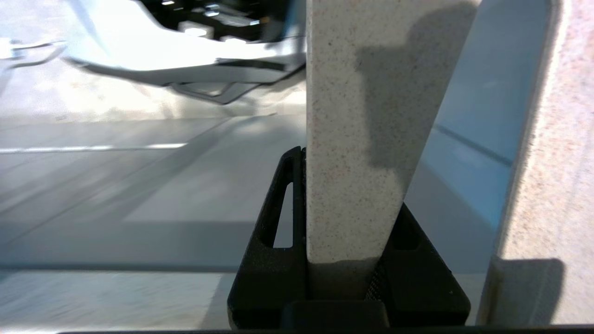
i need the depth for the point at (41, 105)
about 889 mm
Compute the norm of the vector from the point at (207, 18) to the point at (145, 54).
about 147 mm
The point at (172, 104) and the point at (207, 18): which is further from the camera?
the point at (172, 104)
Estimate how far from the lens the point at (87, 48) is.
about 598 mm
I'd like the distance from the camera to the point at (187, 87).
about 680 mm
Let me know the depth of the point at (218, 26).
about 616 mm
